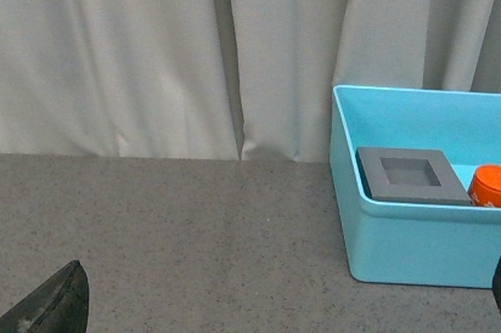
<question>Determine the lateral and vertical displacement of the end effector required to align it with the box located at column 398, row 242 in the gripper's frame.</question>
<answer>Move 13.0 cm right and 19.0 cm down.</answer>
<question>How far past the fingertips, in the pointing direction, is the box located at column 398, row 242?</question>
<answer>Estimated 26.3 cm.</answer>
